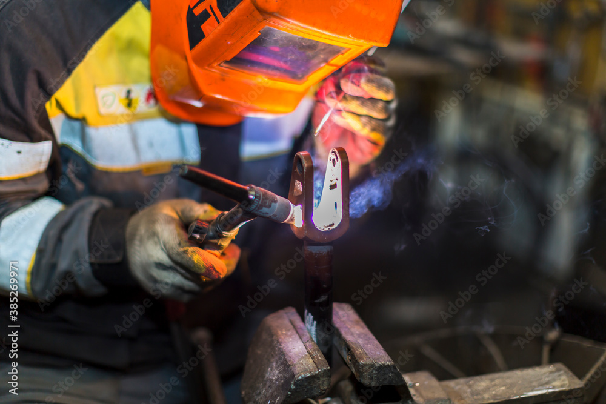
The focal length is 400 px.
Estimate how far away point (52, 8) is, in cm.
66.7
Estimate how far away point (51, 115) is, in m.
0.699
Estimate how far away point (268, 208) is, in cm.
42.2
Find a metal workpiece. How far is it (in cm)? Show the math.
Position in the image: (321, 236)
Opposite edges: (326, 360), (332, 149)
Size in the image = sqrt((332 - 326)^2 + (360 - 149)^2) = 211 px
True size ≈ 23.5 cm
Distance = focal length * true size / size in the image = 400 * 23.5 / 211 = 44.5 cm
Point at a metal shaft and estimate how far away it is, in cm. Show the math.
Position in the image: (320, 295)
Opposite edges: (316, 244), (328, 364)
Size in the image = sqrt((328 - 316)^2 + (364 - 244)^2) = 121 px
True size ≈ 14.6 cm
Distance = focal length * true size / size in the image = 400 * 14.6 / 121 = 48.3 cm
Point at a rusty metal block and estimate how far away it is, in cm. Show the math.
Position in the image: (362, 349)
Opposite edges: (332, 304), (387, 384)
Size in the image = sqrt((387 - 332)^2 + (384 - 304)^2) = 97 px
True size ≈ 11.4 cm
Distance = focal length * true size / size in the image = 400 * 11.4 / 97 = 47.0 cm
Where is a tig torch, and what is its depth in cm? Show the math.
Position in the image: (240, 212)
Opposite edges: (179, 174), (302, 213)
Size in the image = sqrt((302 - 179)^2 + (213 - 174)^2) = 129 px
True size ≈ 13.7 cm
Distance = focal length * true size / size in the image = 400 * 13.7 / 129 = 42.5 cm
